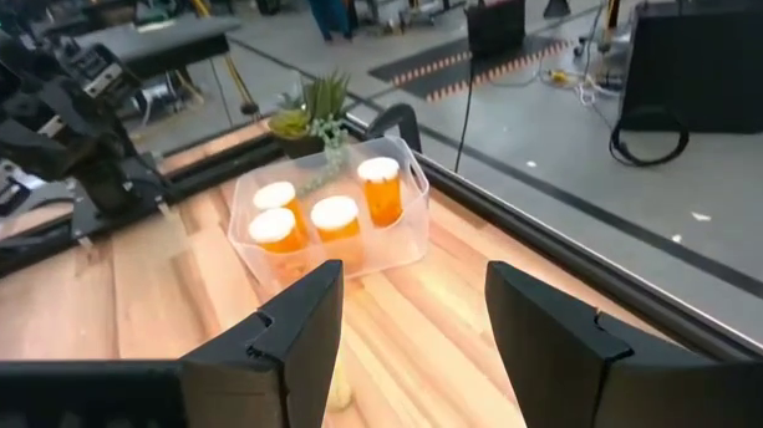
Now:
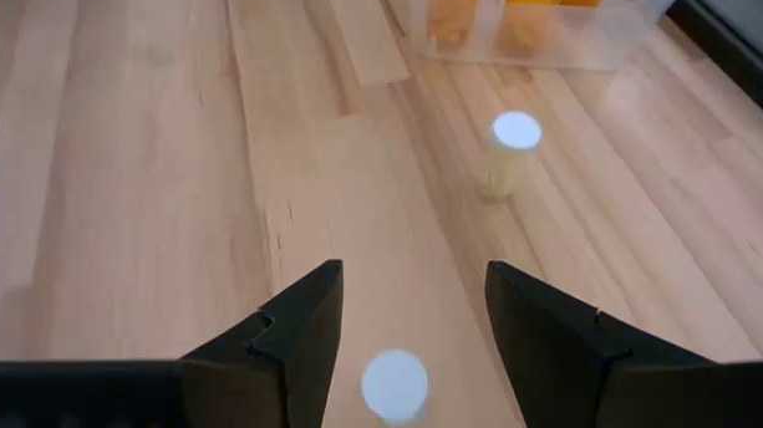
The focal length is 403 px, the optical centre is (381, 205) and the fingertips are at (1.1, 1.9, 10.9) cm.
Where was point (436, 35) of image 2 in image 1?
[278, 277]
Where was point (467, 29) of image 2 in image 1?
[306, 265]
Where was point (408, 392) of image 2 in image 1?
out of view
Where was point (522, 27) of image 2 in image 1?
[344, 253]
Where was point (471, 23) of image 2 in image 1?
[307, 260]
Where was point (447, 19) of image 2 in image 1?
[288, 261]
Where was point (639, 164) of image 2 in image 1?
[452, 330]
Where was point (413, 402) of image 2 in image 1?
out of view
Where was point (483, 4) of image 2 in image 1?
[309, 248]
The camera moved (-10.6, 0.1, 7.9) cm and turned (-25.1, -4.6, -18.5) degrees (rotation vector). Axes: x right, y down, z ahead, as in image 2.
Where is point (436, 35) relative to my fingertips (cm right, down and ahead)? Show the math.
Match in image 1: (278, 277)
Lens distortion: small
Without the rotation = (278, 277) rotated by (25.1, 4.6, 18.5) degrees = (320, 68)
Parallax in x = 320 - 436 = -116 px
Pixels from centre = 320 - 381 = -61 px
Depth = (focal length × move right - pixels from centre × move ahead) / parallax = (403 × (-10.6) - (-61) × 7.9) / (-116) = (-4271.8 - (-481.9)) / (-116) = -3789.9 / (-116) = 32.7 cm
Right of the camera = (x - centre x) × depth / focal length = (436 - 381) × 32.7 / 403 = 4.5 cm
Down from the camera = (y - centre y) × depth / focal length = (35 - 205) × 32.7 / 403 = -13.8 cm
From the fingertips = (right, down, depth) - fingertips = (4.5, -13.8, 32.7) - (1.1, 1.9, 10.9) = (3.4, -15.7, 21.8) cm
Would the fingertips close on that exact spot? no
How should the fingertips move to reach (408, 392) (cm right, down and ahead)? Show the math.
Match in image 1: out of view, so can't triangulate
Estimated depth ≈ 15.8 cm
Right of the camera = (x - centre x) × depth / focal length = (408 - 381) × 15.8 / 403 = 1.1 cm
Down from the camera = (y - centre y) × depth / focal length = (392 - 205) × 15.8 / 403 = 7.3 cm
From the fingertips = (right, down, depth) - fingertips = (1.1, 7.3, 15.8) - (1.1, 1.9, 10.9) = (0.0, 5.4, 4.9) cm
Would the fingertips close on that exact spot? no
